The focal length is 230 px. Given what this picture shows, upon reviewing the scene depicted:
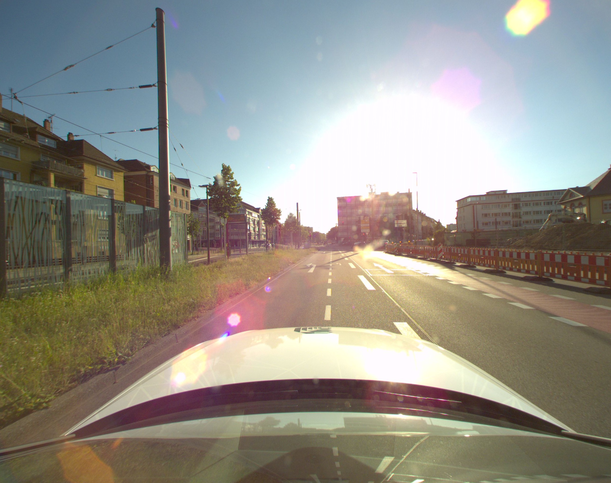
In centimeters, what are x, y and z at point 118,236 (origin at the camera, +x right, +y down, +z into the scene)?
(-623, -12, 743)

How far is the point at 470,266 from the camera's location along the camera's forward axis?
12.9 meters

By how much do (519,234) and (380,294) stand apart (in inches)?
1302

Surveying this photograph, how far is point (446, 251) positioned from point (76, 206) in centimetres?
1864

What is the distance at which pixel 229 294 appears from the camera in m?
5.89

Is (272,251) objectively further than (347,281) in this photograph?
Yes

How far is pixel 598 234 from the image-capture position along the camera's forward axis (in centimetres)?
1579

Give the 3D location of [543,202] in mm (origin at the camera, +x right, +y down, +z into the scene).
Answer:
(76360, -12064, 74694)

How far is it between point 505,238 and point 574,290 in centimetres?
2492

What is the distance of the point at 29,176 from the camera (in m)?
29.0

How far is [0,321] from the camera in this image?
3.83 metres

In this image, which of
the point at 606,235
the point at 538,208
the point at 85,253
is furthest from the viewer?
the point at 538,208

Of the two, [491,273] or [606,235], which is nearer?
[491,273]

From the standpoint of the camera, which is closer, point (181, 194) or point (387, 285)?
point (387, 285)

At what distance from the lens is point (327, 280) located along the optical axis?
8.90 m

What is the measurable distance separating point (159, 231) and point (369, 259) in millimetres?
15443

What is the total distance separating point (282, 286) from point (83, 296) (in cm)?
498

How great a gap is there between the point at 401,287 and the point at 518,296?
9.67 ft

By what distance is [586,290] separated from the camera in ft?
22.1

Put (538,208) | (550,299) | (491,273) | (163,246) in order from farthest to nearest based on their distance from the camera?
(538,208) > (491,273) > (163,246) > (550,299)

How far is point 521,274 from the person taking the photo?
10010 mm

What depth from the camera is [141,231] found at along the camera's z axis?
27.3ft

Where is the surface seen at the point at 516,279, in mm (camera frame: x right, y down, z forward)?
(7836, 1473, 8670)
